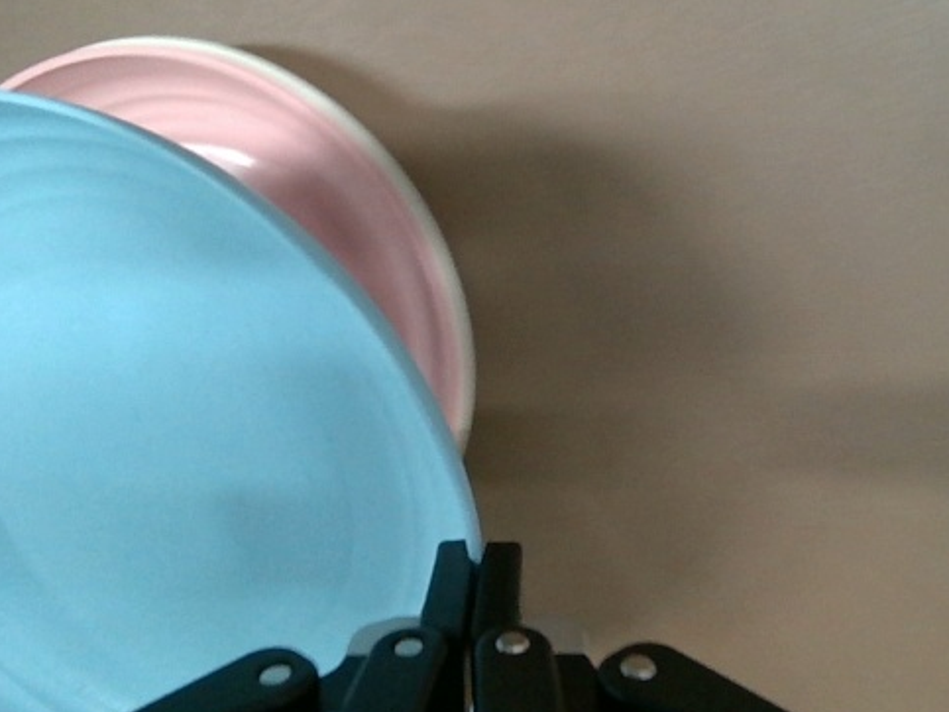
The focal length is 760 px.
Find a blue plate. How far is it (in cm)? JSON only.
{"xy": [156, 439], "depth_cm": 18.3}
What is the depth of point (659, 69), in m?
0.222
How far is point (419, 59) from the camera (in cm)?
23.6
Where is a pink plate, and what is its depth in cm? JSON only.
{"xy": [321, 181], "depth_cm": 23.2}
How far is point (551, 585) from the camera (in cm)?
27.8
